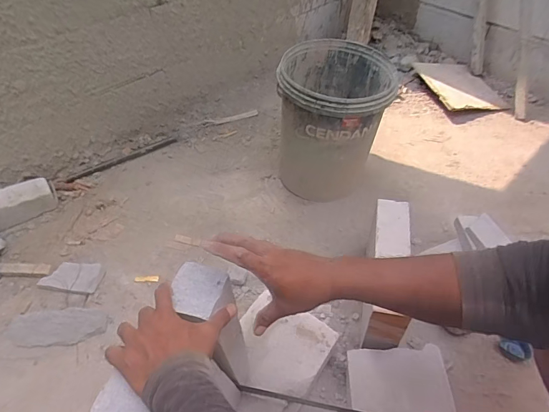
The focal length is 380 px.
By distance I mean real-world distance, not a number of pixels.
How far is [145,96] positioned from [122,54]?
0.529 feet

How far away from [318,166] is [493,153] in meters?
0.72

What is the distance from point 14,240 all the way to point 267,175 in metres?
0.75

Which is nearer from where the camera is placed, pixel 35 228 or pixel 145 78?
pixel 35 228

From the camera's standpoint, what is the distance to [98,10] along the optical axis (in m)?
1.08

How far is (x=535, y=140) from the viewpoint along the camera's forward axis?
1.48 meters

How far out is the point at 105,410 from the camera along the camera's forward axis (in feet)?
1.46

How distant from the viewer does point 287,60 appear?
3.613 feet

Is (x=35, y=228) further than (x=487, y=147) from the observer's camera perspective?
No

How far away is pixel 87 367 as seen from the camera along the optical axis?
0.85 metres

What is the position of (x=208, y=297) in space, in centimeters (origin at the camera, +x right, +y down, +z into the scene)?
(-9.3, 12.7, 53.5)

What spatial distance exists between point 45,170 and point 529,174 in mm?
1592

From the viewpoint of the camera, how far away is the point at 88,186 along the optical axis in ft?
3.94

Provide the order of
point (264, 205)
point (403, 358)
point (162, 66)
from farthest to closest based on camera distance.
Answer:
point (162, 66) > point (264, 205) > point (403, 358)

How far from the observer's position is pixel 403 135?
1468 mm

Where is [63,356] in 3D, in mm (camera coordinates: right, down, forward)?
(-474, 339, 864)

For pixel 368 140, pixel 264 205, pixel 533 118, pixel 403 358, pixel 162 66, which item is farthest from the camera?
pixel 533 118

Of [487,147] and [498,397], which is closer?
[498,397]

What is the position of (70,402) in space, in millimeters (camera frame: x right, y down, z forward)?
(-428, 411, 805)

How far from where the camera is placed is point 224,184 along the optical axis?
123.3 centimetres

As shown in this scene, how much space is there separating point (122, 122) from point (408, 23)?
1.56 meters

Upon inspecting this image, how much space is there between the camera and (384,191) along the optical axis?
1242 millimetres

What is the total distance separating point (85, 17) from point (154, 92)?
0.33 m
